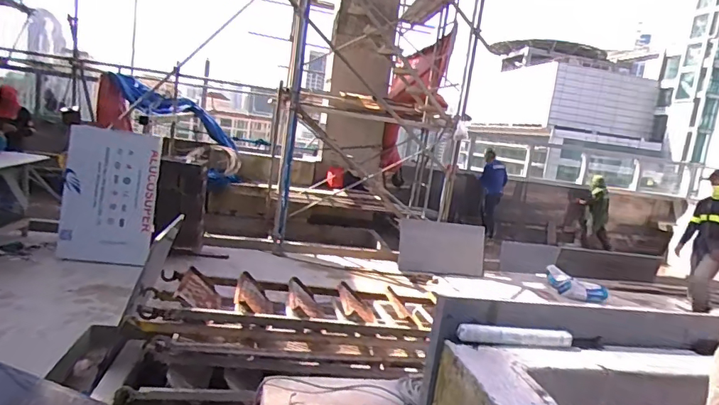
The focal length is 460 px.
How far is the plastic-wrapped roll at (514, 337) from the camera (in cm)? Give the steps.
Edges: (456, 332), (572, 341)
Real span ≈ 31.9 cm
Span in the image = √((572 − 456)² + (341 − 332)²) = 116 px
Distance from the camera = focal length × real span / span in the image = 460 × 31.9 / 116 = 126.5 cm
